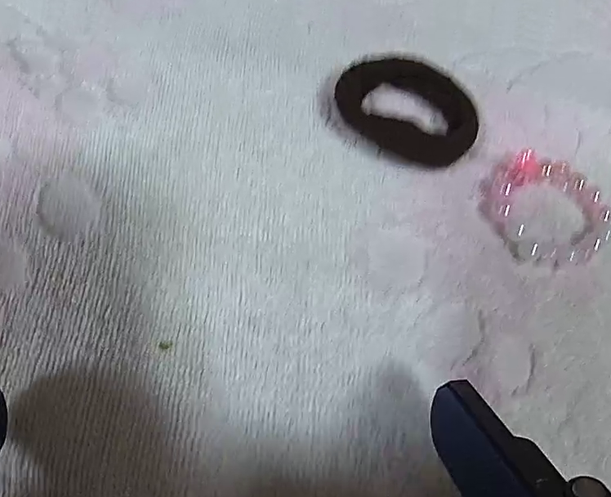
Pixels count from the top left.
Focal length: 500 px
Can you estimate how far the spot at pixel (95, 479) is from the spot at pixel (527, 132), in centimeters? Roughly 18.0 cm in a straight line.
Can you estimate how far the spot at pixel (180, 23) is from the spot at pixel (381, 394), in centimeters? Roughly 15.9 cm in a straight line.
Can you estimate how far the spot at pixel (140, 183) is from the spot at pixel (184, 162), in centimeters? Roughly 1.5 cm in a straight line.
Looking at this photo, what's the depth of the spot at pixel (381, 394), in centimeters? It's 12.3 cm away.
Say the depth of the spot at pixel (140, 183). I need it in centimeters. About 14.4 cm.
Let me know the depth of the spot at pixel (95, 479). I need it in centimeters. That's 10.1 cm.
